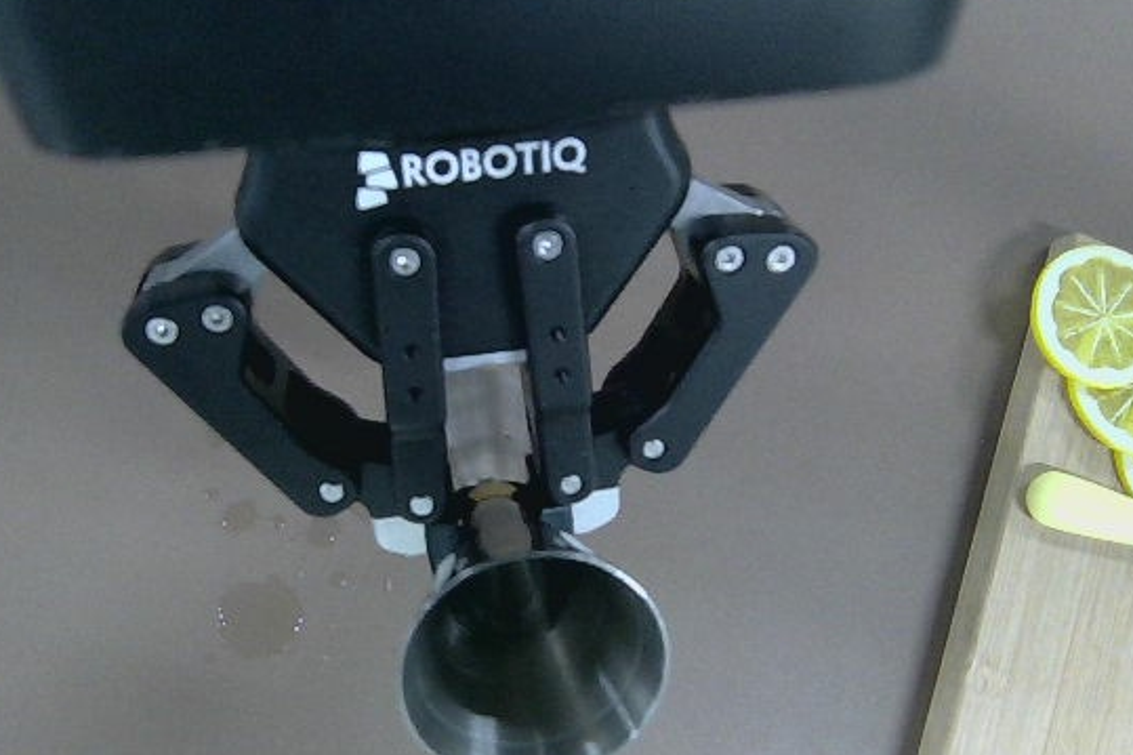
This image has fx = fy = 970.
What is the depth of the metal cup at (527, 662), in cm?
20.9
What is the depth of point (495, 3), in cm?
8.3
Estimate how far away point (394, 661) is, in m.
0.367
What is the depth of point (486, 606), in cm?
21.8
